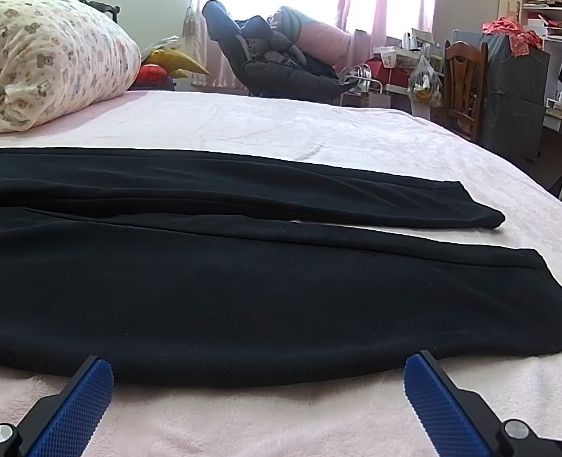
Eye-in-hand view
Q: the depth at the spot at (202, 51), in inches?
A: 84.5
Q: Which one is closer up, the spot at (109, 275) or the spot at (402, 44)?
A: spot at (109, 275)
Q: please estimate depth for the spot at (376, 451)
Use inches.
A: 5.0
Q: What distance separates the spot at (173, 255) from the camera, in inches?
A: 9.8
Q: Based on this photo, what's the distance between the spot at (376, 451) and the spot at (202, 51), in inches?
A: 97.1
